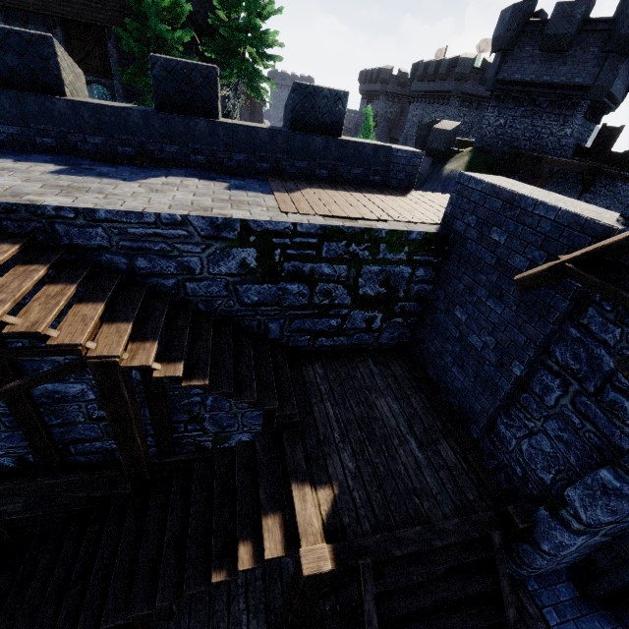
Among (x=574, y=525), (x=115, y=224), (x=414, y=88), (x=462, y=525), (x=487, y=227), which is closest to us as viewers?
(x=574, y=525)

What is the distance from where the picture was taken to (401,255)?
596cm

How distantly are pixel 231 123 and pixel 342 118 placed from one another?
2713 millimetres

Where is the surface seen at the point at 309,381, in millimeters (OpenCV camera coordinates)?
(-106, 1319, 6160)

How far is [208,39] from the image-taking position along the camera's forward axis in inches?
800

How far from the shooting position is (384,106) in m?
50.1

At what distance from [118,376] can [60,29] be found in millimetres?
28087

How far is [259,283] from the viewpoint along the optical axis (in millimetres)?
5656

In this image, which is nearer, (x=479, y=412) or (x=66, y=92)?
(x=479, y=412)

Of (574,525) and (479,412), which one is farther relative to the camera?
(479,412)

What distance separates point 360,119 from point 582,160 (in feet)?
162

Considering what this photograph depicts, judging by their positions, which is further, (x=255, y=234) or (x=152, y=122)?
(x=152, y=122)

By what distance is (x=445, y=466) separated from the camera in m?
5.05

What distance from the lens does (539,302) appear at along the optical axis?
431cm

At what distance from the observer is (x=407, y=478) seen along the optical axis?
15.7 ft

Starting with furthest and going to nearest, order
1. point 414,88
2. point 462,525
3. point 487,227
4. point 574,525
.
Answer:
point 414,88, point 487,227, point 462,525, point 574,525

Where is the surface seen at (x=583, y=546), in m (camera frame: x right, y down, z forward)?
(3.54, 3.06, 4.14)

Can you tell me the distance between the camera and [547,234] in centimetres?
419

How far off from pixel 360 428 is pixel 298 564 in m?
2.21

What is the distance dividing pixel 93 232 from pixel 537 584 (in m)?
8.27

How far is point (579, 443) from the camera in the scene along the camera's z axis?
155 inches

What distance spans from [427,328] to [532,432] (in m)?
2.73

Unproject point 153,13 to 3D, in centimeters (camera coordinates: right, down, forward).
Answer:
(-902, -1691, 1766)
